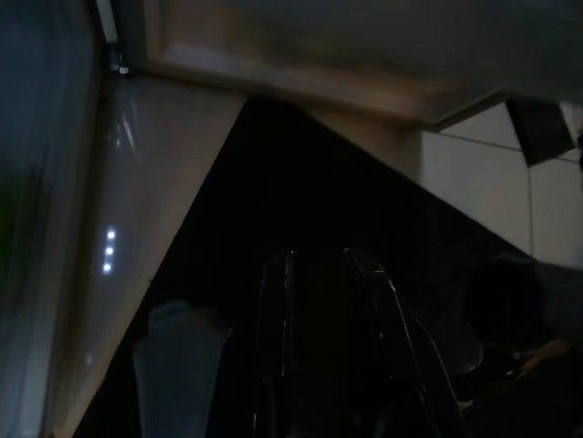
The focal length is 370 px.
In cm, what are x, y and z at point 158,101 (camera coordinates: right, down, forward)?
(-19.4, -16.8, 52.7)

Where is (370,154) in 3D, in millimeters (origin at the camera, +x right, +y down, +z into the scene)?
(138, -110, 640)

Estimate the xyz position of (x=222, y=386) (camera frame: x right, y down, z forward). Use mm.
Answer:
(-12, 30, 65)

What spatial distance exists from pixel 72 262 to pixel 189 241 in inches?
5.71

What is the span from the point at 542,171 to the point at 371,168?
456 mm

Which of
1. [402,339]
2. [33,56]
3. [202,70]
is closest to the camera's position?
[402,339]

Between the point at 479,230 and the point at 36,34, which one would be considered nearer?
the point at 36,34

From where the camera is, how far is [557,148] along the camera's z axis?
805 mm

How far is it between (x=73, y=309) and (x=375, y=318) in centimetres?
49.5

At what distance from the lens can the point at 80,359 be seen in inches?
18.05

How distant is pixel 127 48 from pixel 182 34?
75mm

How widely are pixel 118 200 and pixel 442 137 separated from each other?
58.6cm

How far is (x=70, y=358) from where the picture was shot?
45.5cm

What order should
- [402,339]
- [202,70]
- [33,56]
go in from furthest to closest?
[202,70]
[33,56]
[402,339]

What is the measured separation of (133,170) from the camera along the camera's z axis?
50.7 centimetres

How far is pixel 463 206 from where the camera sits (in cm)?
70.7

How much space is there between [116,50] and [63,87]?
0.112m

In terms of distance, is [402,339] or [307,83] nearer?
[402,339]

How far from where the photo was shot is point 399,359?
0.225 ft

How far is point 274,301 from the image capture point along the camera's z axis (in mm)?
80

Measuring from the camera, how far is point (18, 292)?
0.363m

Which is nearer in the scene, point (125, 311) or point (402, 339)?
point (402, 339)

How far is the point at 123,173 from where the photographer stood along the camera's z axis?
1.646ft
